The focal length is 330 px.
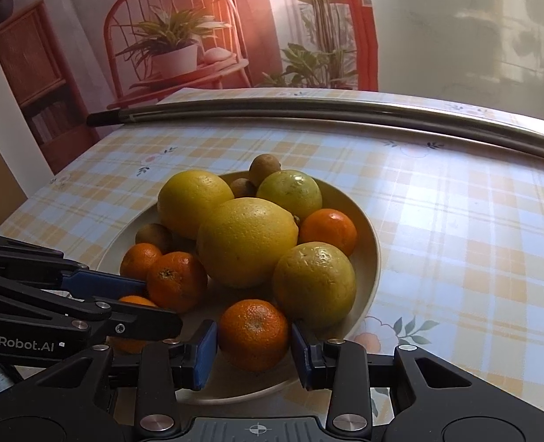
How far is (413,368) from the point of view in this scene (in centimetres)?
7.3

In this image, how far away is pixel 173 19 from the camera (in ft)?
2.691

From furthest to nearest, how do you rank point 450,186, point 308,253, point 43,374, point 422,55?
point 422,55 → point 450,186 → point 308,253 → point 43,374

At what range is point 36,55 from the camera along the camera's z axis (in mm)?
707

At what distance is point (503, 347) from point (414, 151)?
8.94 inches

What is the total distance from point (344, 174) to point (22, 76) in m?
1.019

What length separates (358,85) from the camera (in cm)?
113.9

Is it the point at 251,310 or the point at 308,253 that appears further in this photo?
the point at 308,253

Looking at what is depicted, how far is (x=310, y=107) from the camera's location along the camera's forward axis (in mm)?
397

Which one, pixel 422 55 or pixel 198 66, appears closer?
pixel 198 66

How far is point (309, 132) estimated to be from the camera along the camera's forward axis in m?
0.384

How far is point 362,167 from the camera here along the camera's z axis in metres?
0.311

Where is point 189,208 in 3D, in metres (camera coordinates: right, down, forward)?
(-0.058, -0.009, 0.227)

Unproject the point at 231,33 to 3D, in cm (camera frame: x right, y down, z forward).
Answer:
(-12.0, -59.5, 90.7)

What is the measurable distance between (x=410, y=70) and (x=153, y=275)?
141.2 centimetres

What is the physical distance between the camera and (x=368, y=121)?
14.53 inches

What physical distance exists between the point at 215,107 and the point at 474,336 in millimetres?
434

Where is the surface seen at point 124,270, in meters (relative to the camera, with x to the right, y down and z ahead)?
(-0.101, 0.033, 0.208)

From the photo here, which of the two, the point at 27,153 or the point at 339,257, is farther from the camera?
the point at 27,153

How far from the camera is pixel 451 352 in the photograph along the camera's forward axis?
0.511ft

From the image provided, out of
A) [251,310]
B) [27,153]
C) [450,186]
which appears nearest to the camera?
[251,310]

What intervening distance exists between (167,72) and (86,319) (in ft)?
3.187

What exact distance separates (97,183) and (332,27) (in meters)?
0.963
